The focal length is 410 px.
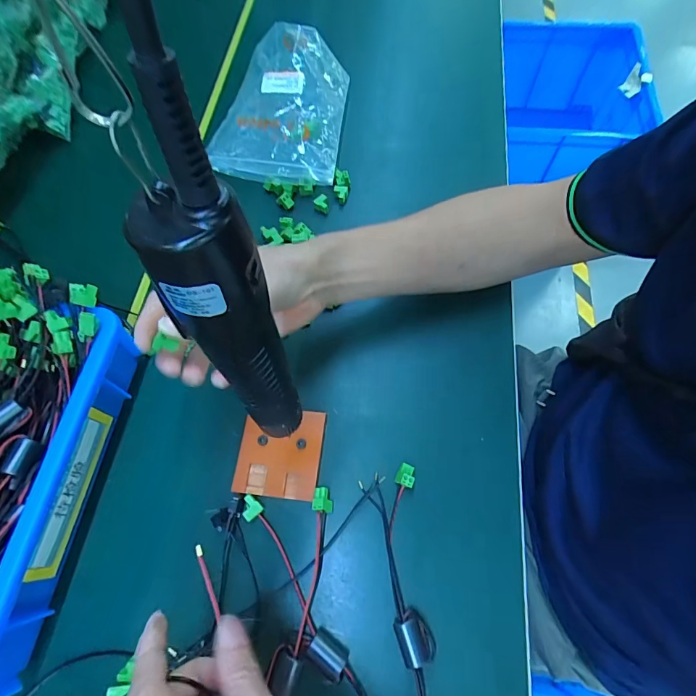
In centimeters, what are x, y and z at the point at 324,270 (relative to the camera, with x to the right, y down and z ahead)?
(-1.9, -6.3, 33.1)

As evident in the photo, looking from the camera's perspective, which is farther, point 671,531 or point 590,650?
point 590,650

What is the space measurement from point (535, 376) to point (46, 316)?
0.513 metres

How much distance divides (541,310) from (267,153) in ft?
3.158

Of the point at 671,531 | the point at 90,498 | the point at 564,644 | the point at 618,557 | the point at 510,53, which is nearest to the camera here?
the point at 671,531

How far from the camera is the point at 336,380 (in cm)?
40.6

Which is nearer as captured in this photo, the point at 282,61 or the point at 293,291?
the point at 293,291

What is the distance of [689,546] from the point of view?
0.792 feet

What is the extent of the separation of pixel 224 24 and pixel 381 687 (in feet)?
4.186

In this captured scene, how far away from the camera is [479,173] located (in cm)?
158.9

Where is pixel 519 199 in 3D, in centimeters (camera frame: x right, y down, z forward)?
(15.0, -12.9, 35.6)

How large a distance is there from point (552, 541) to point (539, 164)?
880mm

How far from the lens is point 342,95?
1.683 ft

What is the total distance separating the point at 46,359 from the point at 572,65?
1386mm

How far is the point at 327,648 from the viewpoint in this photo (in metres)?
0.298

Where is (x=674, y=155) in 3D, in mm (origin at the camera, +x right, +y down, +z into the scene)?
(212, -125, 265)

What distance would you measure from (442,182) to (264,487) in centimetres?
137.8

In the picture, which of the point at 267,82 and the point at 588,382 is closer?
the point at 588,382

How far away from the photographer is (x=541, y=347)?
122.3 centimetres

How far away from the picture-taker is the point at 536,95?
3.751 ft

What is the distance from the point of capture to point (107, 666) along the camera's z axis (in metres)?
0.308

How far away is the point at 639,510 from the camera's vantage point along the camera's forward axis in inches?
11.38

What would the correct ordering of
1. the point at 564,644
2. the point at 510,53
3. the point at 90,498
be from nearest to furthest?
the point at 90,498, the point at 564,644, the point at 510,53
